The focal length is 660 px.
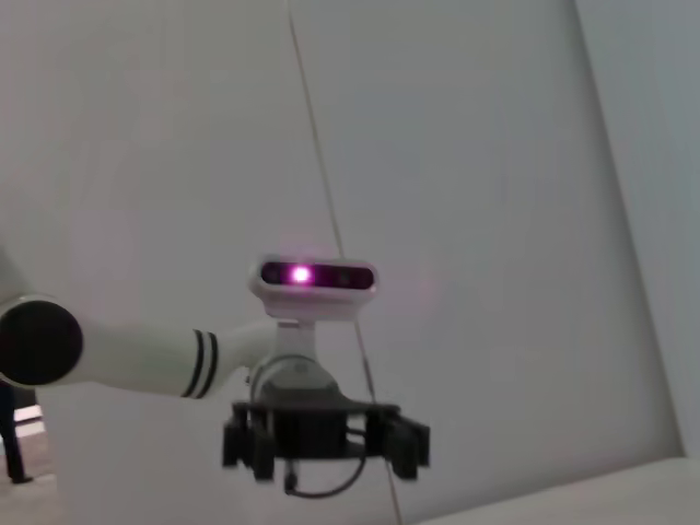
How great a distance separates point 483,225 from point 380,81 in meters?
0.22

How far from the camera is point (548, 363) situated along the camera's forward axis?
847 mm

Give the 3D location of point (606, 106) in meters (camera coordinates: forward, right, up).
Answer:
(0.821, 0.306, 0.194)

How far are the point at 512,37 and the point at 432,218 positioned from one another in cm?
24.9

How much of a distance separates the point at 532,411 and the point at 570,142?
1.135 ft

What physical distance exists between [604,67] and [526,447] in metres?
0.48

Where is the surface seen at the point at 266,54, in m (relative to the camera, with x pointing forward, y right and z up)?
(0.821, -0.113, 0.259)

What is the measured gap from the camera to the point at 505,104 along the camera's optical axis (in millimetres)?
844

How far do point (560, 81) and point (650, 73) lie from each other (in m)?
0.14

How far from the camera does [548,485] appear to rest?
2.743 feet

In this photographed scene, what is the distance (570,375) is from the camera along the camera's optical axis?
847 millimetres

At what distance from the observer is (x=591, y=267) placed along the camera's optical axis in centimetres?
84.7

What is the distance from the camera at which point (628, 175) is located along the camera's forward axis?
80.4cm

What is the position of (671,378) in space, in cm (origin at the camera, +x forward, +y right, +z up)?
(80.3, 37.6, -13.8)

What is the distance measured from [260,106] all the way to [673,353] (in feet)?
1.90

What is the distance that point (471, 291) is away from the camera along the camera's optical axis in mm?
843

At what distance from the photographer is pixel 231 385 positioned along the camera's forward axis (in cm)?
81.4

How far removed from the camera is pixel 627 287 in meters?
0.84
